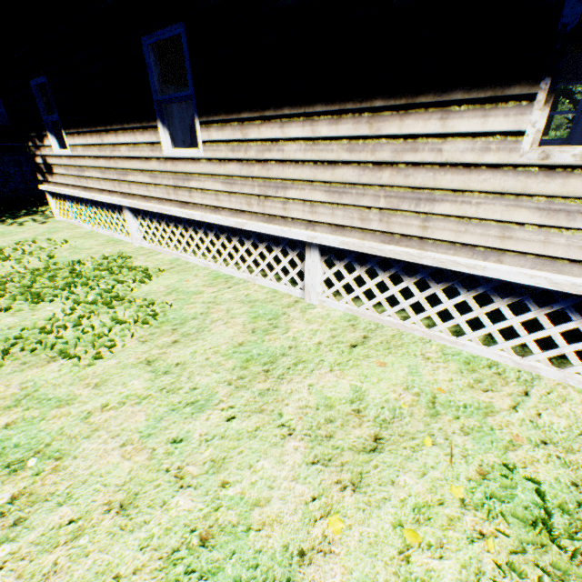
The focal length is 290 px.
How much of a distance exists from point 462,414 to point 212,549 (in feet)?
7.15

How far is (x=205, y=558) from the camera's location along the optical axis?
1694 mm

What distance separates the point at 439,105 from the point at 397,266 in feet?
5.26

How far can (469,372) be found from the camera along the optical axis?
3.00m

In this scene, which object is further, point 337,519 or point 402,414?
point 402,414

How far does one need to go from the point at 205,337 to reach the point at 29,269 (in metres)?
4.65

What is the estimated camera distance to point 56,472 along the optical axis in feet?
7.09

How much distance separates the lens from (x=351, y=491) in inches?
78.9

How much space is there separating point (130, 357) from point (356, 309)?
9.35ft

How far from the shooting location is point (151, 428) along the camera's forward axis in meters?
2.48

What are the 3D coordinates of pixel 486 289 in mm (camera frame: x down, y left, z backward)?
(-14, -1983, -2959)

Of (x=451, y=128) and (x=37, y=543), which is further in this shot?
(x=451, y=128)

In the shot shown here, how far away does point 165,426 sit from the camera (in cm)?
249

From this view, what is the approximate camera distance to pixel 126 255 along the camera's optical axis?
627 centimetres

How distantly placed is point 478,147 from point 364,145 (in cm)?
105

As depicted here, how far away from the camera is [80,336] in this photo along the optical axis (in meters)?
3.64

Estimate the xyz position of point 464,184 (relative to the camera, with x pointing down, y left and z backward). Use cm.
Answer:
(-98, -159, -266)

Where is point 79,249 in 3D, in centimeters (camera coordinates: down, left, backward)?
(-97, 495, -681)

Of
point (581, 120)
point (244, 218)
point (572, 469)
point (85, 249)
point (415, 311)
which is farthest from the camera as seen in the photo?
point (581, 120)

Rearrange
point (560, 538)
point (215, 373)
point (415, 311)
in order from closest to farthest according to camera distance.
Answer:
point (560, 538)
point (215, 373)
point (415, 311)

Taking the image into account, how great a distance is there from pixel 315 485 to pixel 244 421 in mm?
784

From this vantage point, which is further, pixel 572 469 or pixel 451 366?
pixel 451 366

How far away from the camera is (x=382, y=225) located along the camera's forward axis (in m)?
3.26
